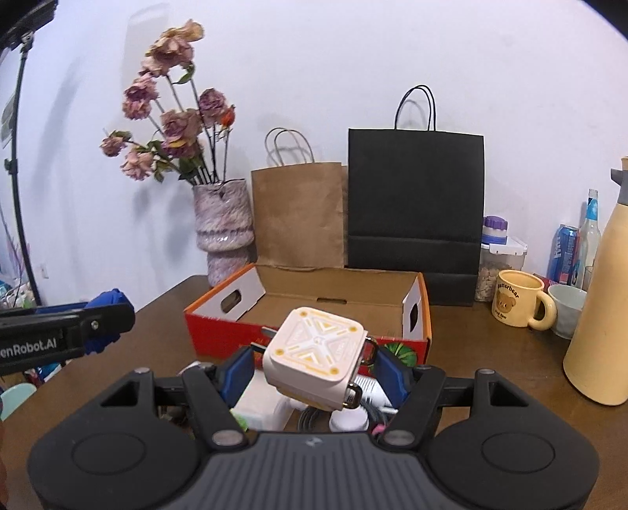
Which of pixel x=177, y=288 and the yellow mug at x=518, y=302 is at the greater distance from the camera? Reply in plain English.
Answer:
Pixel x=177, y=288 is deeper.
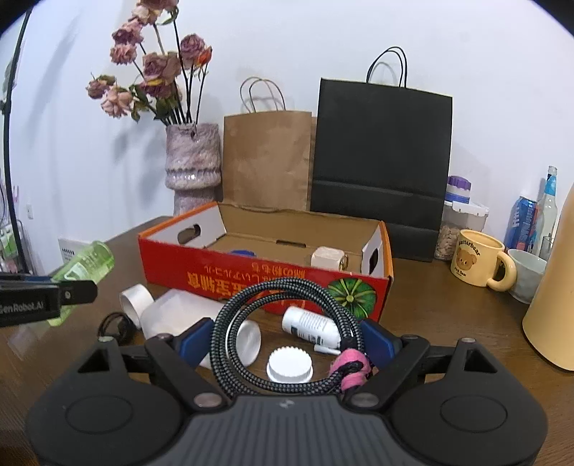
Which of the brown paper bag at x=267, y=157 and the yellow bear mug at x=478, y=261 is at the greater distance from the camera? Reply in plain English.
Answer:
The brown paper bag is deeper.
